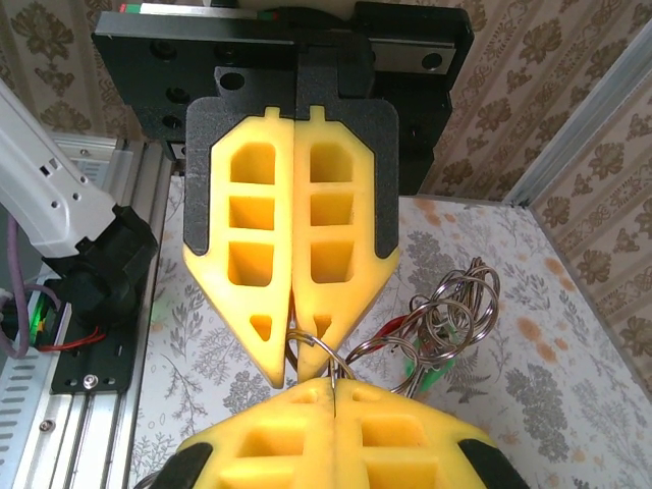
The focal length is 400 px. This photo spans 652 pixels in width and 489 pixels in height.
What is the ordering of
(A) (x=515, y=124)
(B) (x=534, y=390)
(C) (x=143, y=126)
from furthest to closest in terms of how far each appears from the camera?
1. (A) (x=515, y=124)
2. (B) (x=534, y=390)
3. (C) (x=143, y=126)

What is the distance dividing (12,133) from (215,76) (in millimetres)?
274

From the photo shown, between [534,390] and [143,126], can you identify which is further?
[534,390]

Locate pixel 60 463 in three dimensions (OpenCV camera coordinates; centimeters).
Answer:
(-24.7, 20.1, 36.2)

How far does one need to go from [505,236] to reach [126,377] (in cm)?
66.4

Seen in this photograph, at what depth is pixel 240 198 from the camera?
95mm

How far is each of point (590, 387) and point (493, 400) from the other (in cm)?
17.4

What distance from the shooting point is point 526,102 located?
71.0 centimetres

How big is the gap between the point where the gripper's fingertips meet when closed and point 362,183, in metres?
0.051

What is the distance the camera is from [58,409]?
0.388m

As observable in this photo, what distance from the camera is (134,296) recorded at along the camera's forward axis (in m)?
0.451

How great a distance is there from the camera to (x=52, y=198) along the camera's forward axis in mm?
313

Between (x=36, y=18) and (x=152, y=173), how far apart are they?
232mm

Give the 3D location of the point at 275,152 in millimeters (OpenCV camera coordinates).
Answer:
(-13, -22, 97)

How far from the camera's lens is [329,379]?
87 mm

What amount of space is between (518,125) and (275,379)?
79.8cm

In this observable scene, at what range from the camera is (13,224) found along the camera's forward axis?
0.325 metres

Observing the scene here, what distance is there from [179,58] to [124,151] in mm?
605

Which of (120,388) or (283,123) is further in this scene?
(120,388)

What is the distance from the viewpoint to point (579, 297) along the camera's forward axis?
69.7 centimetres

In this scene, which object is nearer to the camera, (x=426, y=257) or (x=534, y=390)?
(x=534, y=390)

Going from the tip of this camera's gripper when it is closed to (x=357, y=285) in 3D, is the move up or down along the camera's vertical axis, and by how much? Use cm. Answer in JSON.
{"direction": "up", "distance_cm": 2.6}

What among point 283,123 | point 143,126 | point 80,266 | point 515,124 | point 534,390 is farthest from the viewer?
point 515,124

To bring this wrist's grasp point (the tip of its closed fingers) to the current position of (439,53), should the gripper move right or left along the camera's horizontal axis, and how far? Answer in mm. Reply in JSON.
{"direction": "right", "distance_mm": 33}

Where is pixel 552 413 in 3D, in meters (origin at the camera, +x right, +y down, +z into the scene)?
(0.303, 0.229, 0.533)

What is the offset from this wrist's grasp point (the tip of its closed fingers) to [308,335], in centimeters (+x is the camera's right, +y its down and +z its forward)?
(-0.6, -1.4, 0.0)

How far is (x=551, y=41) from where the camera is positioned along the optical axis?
2.052 ft
